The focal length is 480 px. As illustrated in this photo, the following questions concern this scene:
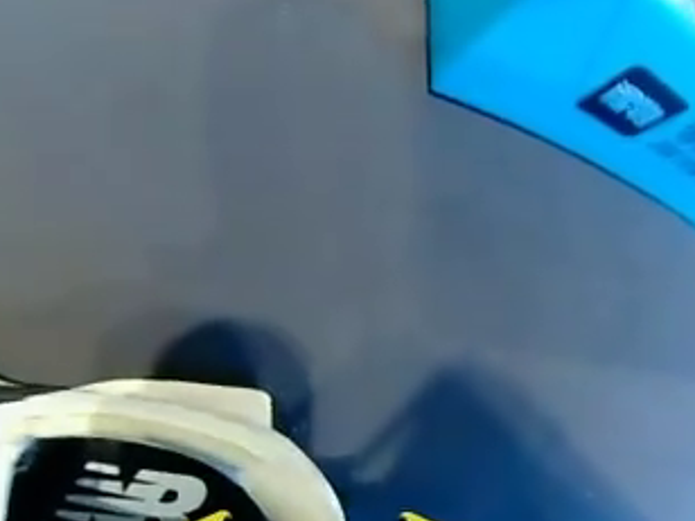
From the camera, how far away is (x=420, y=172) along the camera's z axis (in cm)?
25.7

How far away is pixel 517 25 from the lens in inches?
8.16

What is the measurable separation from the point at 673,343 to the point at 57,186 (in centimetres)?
42.2

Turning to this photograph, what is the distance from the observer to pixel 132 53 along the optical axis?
21.9 centimetres

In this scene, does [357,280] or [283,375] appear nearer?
[283,375]

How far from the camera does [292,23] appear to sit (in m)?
0.26

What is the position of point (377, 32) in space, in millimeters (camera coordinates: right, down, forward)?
(20, -144, 274)

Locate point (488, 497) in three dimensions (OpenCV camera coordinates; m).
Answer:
(0.079, 0.125, 0.226)

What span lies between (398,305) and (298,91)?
4.91 inches

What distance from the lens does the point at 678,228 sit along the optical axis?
0.34 metres

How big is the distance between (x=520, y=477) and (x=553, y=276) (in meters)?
0.12

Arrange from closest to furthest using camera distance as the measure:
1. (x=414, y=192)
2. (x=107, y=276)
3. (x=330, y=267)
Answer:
(x=107, y=276)
(x=330, y=267)
(x=414, y=192)

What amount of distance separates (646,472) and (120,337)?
1.154 feet

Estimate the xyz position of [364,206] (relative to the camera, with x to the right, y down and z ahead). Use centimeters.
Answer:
(0.9, -2.8, 24.0)

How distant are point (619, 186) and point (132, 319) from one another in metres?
0.34

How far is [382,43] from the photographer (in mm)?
273

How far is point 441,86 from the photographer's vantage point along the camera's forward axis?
26.9cm

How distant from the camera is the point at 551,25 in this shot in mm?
201

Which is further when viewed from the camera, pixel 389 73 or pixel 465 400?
pixel 389 73

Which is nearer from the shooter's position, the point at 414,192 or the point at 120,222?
the point at 120,222

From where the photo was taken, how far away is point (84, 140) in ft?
0.66

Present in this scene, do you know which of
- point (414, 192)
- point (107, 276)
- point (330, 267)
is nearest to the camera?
point (107, 276)

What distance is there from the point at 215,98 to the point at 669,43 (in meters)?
0.23
